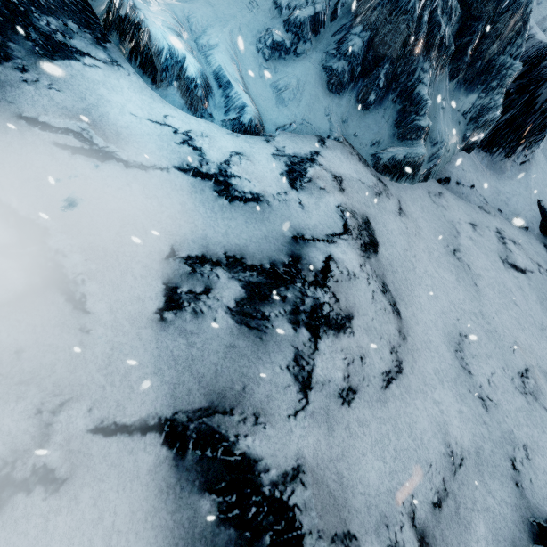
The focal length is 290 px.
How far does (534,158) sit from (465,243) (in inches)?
279

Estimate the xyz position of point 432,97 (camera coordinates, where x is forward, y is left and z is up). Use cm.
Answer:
(761, -428, 473)

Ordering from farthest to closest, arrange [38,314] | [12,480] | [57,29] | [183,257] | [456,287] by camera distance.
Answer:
[456,287] → [57,29] → [183,257] → [38,314] → [12,480]

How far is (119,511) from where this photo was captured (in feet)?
8.03

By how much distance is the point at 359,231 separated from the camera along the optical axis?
17.4 ft

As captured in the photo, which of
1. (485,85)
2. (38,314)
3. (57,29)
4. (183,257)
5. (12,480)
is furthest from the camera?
(485,85)

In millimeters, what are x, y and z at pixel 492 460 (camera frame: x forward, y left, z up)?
(4286, -3291, -2807)

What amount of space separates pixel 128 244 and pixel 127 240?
0.06 meters

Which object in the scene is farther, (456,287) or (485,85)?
(485,85)

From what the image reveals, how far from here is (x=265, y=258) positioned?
4.18 metres

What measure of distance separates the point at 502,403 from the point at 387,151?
5.75m

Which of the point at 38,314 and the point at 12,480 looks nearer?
the point at 12,480

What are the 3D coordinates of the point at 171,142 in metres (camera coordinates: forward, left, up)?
(4.67, 1.67, 2.14)

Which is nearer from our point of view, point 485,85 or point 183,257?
point 183,257

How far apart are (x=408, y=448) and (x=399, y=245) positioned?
12.3 feet

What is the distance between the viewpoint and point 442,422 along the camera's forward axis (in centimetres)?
420

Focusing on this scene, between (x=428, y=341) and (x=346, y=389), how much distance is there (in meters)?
2.24

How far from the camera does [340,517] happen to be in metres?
2.85

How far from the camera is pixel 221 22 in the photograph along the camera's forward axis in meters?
5.82

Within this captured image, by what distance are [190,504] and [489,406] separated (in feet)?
16.0

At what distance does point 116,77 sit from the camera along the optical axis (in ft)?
15.7

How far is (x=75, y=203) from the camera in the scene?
364 centimetres

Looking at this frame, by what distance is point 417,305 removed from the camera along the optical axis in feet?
17.4
